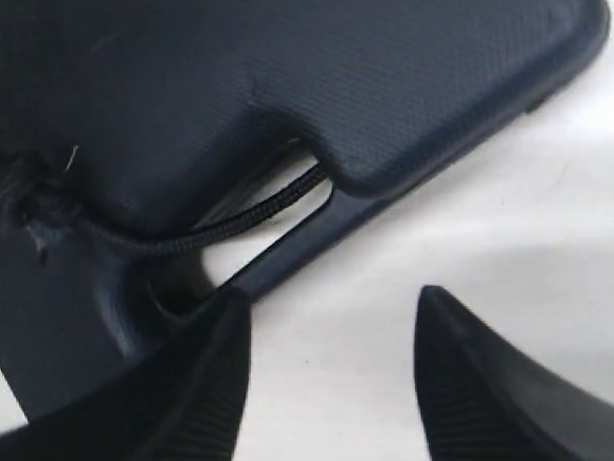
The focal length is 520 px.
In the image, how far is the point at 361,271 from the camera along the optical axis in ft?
0.710

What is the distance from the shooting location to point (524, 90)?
133 millimetres

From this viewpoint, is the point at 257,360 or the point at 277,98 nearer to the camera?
the point at 277,98

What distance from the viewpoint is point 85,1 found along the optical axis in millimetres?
179

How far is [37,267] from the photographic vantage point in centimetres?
20.5

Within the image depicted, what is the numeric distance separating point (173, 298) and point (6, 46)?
0.378 feet

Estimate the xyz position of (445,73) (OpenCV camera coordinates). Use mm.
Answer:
(37, -42, 137)

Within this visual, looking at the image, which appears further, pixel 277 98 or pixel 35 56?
pixel 35 56

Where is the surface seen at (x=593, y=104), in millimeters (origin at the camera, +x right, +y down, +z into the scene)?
(96, -42, 173)

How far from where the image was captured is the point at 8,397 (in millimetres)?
327

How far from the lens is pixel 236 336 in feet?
0.328

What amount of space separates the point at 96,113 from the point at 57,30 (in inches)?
1.31

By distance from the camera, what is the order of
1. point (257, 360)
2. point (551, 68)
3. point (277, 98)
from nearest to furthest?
1. point (551, 68)
2. point (277, 98)
3. point (257, 360)

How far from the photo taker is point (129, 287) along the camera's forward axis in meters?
0.203

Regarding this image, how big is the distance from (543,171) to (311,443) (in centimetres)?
15.2

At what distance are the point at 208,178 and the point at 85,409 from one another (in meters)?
0.113

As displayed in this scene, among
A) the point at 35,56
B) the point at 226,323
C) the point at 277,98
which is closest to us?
the point at 226,323

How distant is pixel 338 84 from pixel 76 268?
0.121 metres

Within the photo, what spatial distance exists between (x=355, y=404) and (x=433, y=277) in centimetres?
6.7

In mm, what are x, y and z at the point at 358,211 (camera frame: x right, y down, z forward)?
(15, -6, 156)

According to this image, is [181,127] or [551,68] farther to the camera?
[181,127]

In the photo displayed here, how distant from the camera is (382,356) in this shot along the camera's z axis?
218 mm

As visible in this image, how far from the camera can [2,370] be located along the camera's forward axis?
0.225 m
